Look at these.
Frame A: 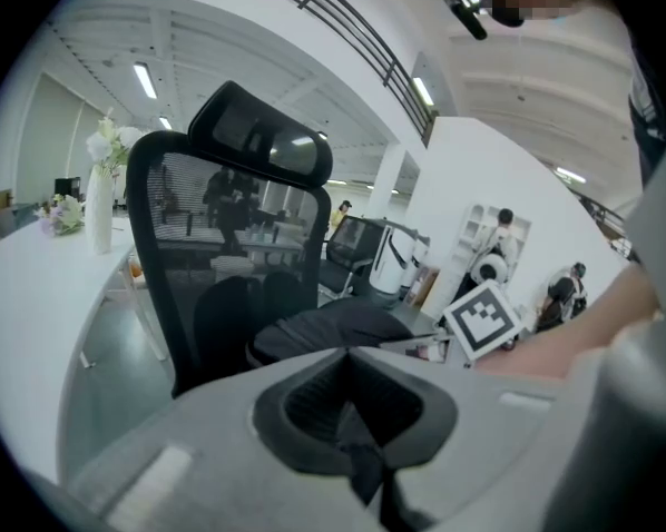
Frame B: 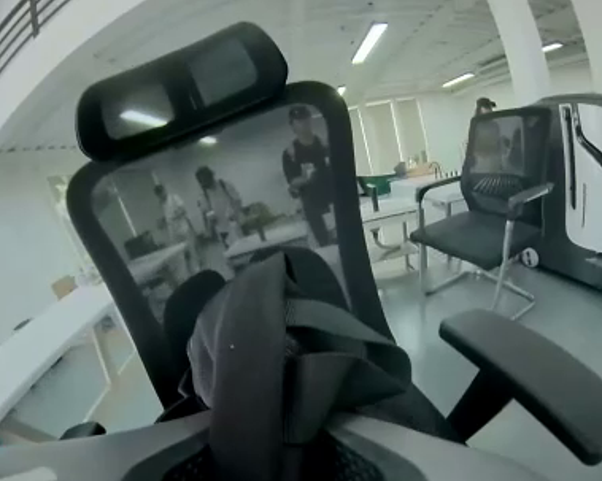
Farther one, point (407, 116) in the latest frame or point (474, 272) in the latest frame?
point (407, 116) in the latest frame
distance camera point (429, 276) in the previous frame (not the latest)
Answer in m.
2.33
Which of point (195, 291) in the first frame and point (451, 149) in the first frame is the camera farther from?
point (451, 149) in the first frame
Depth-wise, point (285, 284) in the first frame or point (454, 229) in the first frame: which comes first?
point (285, 284) in the first frame
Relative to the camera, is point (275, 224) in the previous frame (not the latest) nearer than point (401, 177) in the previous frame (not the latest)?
yes
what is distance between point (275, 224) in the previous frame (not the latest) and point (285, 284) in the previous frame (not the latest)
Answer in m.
0.17
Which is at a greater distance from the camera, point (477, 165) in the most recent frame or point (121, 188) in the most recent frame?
point (477, 165) in the most recent frame
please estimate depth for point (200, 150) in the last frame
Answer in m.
0.41
